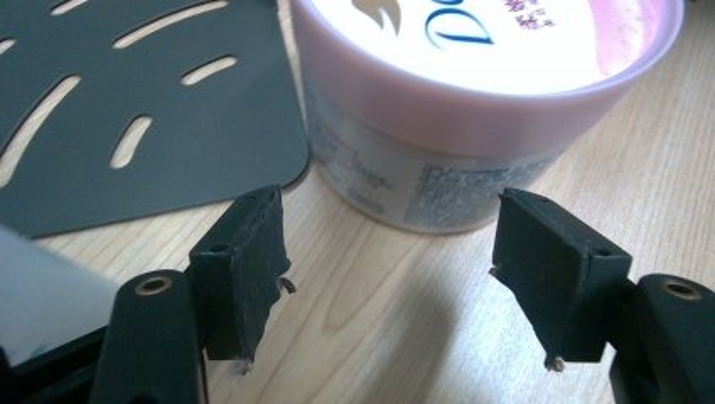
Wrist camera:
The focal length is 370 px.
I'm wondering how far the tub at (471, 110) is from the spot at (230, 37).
Roughly 14.0 centimeters in a straight line.
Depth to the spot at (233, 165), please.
Roughly 13.9 centimeters.
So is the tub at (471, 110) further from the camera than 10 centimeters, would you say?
No.
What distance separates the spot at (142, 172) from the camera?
That's 13.6 centimeters.
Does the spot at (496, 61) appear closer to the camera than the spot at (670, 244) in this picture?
Yes.
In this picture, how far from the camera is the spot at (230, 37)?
I'd say 17.0 centimeters.
